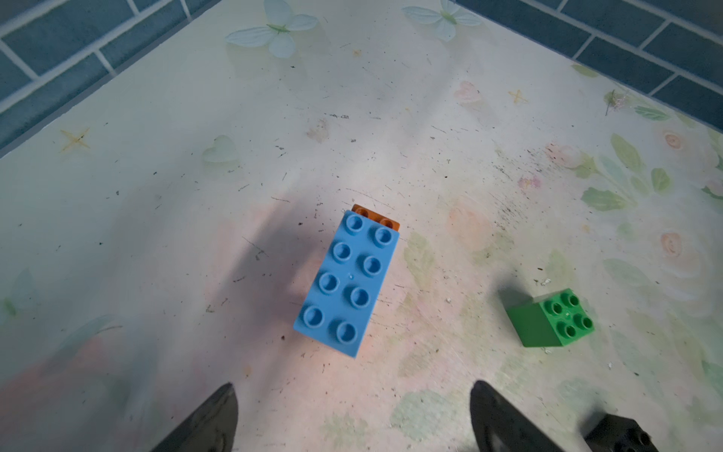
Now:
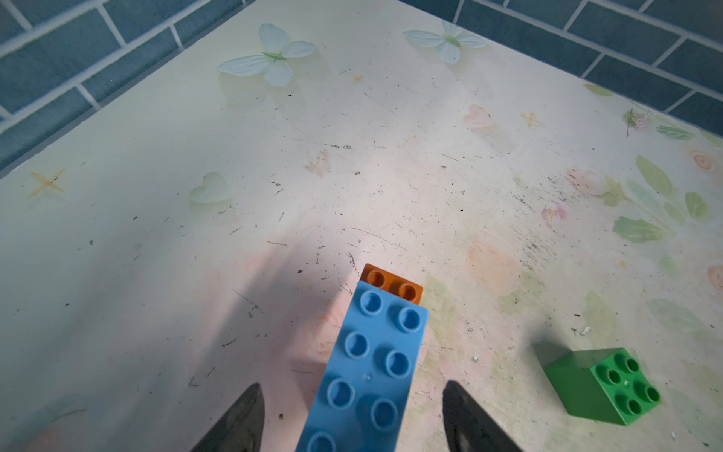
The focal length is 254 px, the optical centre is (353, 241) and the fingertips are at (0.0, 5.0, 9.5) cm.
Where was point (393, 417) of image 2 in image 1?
[367, 300]
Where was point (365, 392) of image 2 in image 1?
[347, 284]
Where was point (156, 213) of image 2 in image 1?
[172, 170]
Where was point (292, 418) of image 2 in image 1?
[291, 340]
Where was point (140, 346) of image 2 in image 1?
[164, 279]
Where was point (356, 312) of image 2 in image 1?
[343, 231]
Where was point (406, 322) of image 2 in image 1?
[382, 239]
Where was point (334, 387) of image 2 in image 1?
[324, 278]
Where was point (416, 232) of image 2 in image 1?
[404, 194]
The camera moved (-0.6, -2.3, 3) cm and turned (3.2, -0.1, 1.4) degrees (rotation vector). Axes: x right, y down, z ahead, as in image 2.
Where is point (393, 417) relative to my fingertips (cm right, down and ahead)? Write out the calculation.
In image 1: (367, 300)
Lens distortion: small
Corrected for the turn = (367, 300) rotated by (-3.2, 0.1, -1.4) degrees = (369, 315)
Shift in y = 315 − 417 = -102 px
Pixels from centre = 315 − 241 = 74 px
Depth = (focal length × move down − pixels from centre × move ahead) / shift = (254 × (-2.3) − 74 × 3) / (-102) = (-584.2 − 222) / (-102) = -806.2 / (-102) = 7.9 cm
Right of the camera ≈ 1.2 cm
Down from the camera ≈ 5.1 cm
Offset = (right, down, depth) − fingertips = (1.2, 5.1, 7.9) − (0.0, 5.0, 9.5) = (1.2, 0.1, -1.6) cm
Between the fingers? yes
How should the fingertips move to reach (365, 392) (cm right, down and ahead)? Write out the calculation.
In image 1: (347, 284)
Lens distortion: small
Corrected for the turn = (347, 284) rotated by (-3.2, 0.1, -1.4) degrees = (349, 299)
Shift in y = 299 − 392 = -93 px
Pixels from centre = 299 − 241 = 58 px
Depth = (focal length × move down − pixels from centre × move ahead) / shift = (254 × (-2.3) − 58 × 3) / (-93) = (-584.2 − 174) / (-93) = -758.2 / (-93) = 8.2 cm
Right of the camera ≈ 0.4 cm
Down from the camera ≈ 4.5 cm
Offset = (right, down, depth) − fingertips = (0.4, 4.5, 8.2) − (0.0, 5.0, 9.5) = (0.4, -0.5, -1.3) cm
Between the fingers? maybe
